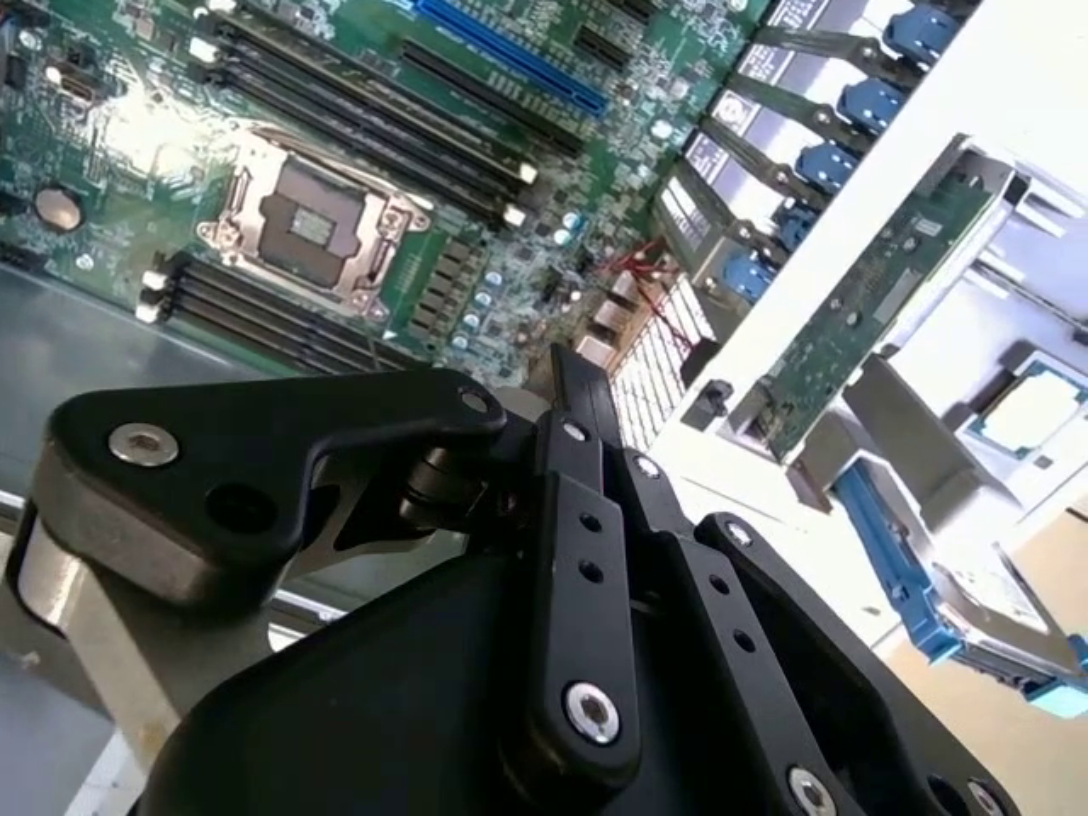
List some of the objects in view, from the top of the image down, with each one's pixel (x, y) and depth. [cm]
blue plastic latch: [922, 34]; 18.2 cm
blue plastic latch: [871, 104]; 19.2 cm
green circuit board: [121, 141]; 31.3 cm
blue plastic latch: [828, 167]; 20.0 cm
blue plastic latch: [794, 223]; 21.4 cm
blue plastic latch: [743, 276]; 22.0 cm
green circuit board: [820, 362]; 33.3 cm
blue plastic latch: [910, 590]; 31.3 cm

